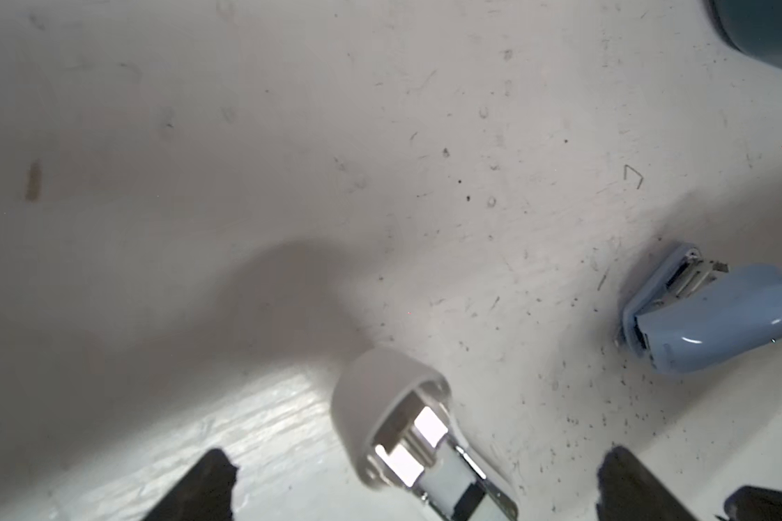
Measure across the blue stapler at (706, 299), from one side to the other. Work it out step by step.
Actual size ≈ 5.3 cm
Opposite edges: (684, 243), (730, 358)
Apparent size = √((730 - 684)² + (358 - 243)²) = 124 px
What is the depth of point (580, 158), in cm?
18.1
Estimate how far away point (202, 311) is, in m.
0.119
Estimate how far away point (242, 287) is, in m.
0.123
